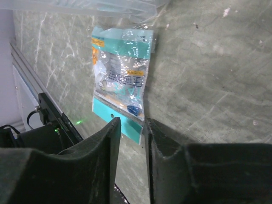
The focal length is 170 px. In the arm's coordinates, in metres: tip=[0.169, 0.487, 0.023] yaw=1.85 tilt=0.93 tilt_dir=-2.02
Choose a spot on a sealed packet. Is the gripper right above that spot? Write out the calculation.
Sealed packet: at (121, 64)
Going straight down, the gripper lands at: (136, 119)
Offset right in the picture ≈ -0.012 m
Offset up in the picture ≈ 0.048 m
Picture right, in the arm's axes = (cos(yaw), sin(yaw)) = (cos(1.85), sin(1.85)) = (-0.276, 0.961)
Picture up, in the arm's axes = (-sin(yaw), cos(yaw)) = (-0.961, -0.276)
Move = offset right × picture right + offset up × picture up = -0.012 × (-0.276, 0.961) + 0.048 × (-0.961, -0.276) = (-0.043, -0.025) m
Goal = tip + move = (0.169, 0.487) + (-0.043, -0.025) = (0.126, 0.462) m
Distance to move = √((-0.043)² + (-0.025)²) = 0.050 m
Lined up (within 0.02 m)? 0.050 ≥ 0.02, so no
